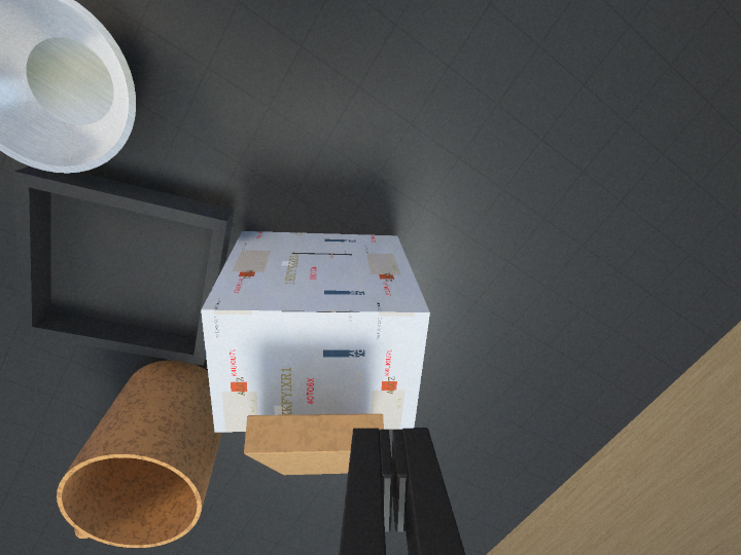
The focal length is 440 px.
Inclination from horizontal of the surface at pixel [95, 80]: 0°
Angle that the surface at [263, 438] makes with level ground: 51°
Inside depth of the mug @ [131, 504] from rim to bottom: 3.3 inches
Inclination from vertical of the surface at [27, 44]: 40°
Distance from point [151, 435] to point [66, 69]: 8.1 inches
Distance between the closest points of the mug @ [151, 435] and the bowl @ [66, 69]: 5.5 inches
